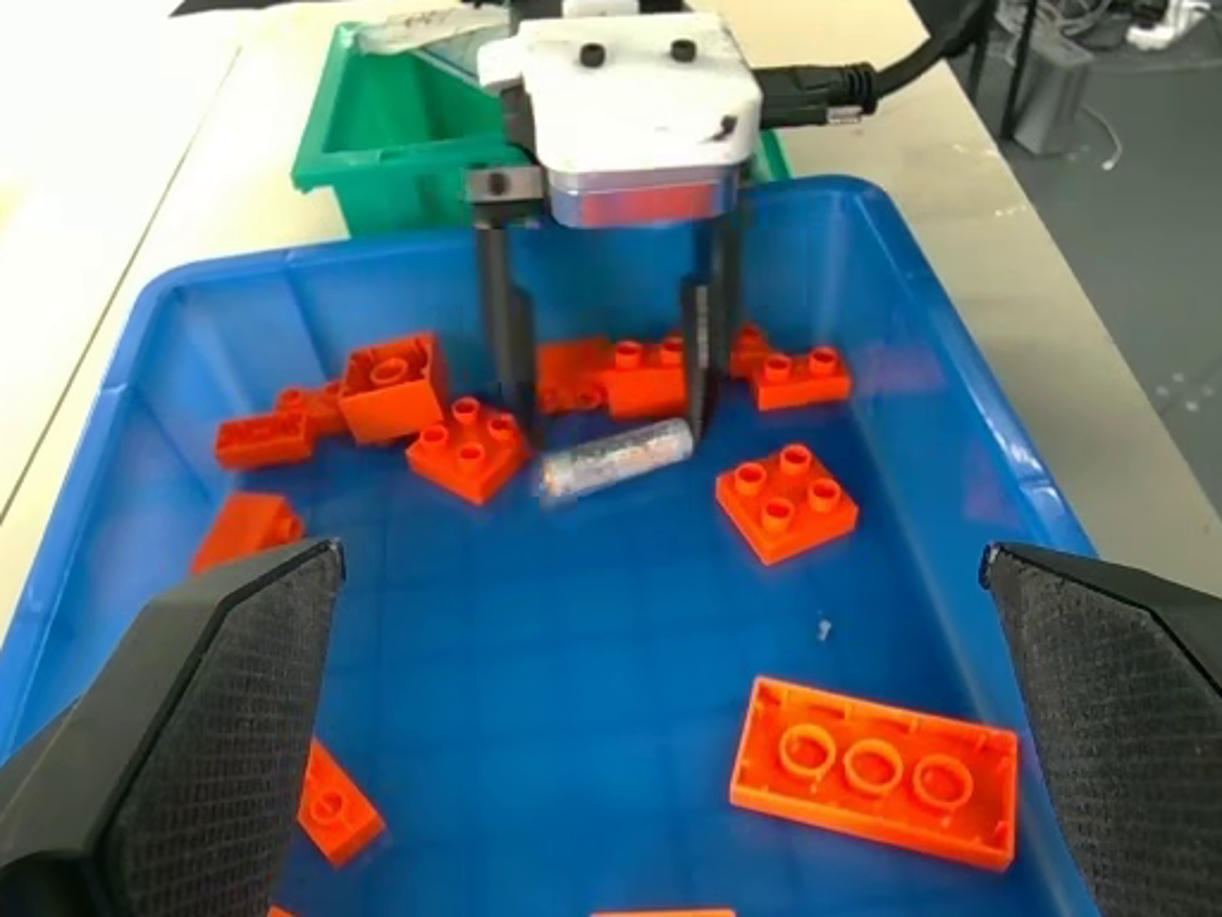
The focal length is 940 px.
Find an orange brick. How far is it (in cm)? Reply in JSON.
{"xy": [920, 782], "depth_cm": 20.3}
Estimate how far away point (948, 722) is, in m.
0.209
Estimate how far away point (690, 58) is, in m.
0.193
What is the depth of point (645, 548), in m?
0.267
